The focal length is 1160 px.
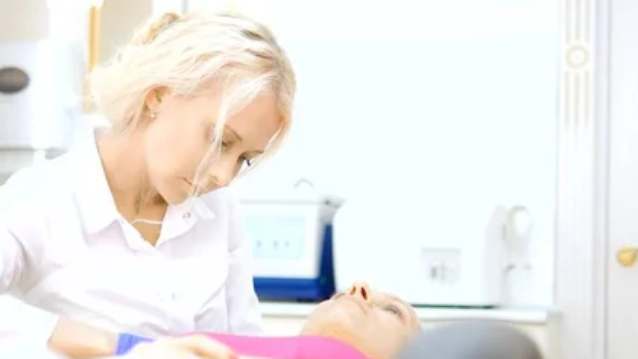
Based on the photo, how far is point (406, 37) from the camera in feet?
12.2

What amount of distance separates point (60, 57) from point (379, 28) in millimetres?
1016

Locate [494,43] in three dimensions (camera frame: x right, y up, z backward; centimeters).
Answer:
(55, 43, -366)

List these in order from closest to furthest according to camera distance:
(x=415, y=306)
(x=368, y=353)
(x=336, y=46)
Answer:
(x=368, y=353) → (x=415, y=306) → (x=336, y=46)

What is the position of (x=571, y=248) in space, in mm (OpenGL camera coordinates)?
(765, -209, -3524)

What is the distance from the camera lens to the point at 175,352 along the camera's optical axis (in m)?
0.89

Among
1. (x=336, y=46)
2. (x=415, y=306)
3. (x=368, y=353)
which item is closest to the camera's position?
(x=368, y=353)

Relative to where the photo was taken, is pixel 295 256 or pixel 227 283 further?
pixel 295 256

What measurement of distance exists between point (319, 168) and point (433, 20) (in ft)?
1.94

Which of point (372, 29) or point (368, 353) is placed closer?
point (368, 353)

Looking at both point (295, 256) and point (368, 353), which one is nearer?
point (368, 353)

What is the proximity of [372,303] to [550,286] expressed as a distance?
206 cm

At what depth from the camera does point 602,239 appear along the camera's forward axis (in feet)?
11.6

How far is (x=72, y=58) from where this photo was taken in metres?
3.68

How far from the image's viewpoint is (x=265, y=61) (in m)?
1.47

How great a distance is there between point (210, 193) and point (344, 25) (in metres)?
2.17

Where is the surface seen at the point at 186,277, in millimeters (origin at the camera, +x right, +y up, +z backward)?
(-181, -134, -1577)

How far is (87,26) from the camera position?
390 centimetres

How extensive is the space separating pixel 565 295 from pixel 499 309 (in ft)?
1.25

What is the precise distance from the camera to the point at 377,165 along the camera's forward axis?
3682 mm

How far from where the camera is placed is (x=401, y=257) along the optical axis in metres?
3.21

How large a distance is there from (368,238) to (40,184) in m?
1.85

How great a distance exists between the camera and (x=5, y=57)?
12.2 ft
